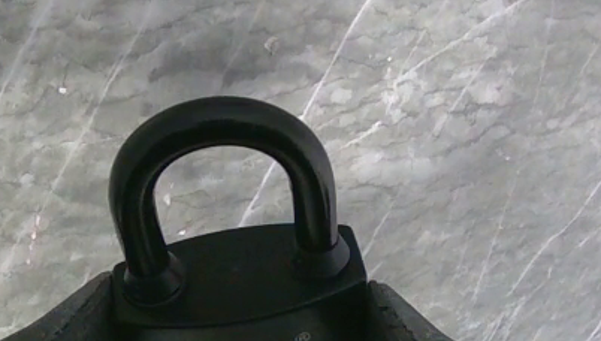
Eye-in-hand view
> Of the point at 147,154 and the point at 393,160, which lies nearer to the camera?
the point at 147,154
> How far is the point at 393,160 located from the point at 347,102? Answer in cm. Roughly is fine.
4 cm
> Is distance camera to the point at 347,102 smaller than 49 cm?
yes
> How far from the camera would you say the point at 497,175 is? Answer in cm. Roughly is fine.
34 cm
> The point at 384,45 closer than 60 cm to the lens?
yes
> I need the actual distance from the point at 497,175 to the point at 184,145, not the on-screen one. Answer in cm. Roughly is fine.
26 cm
> Need depth of the point at 184,145 from the camera. Answer in cm. Roughly is fine.
11 cm
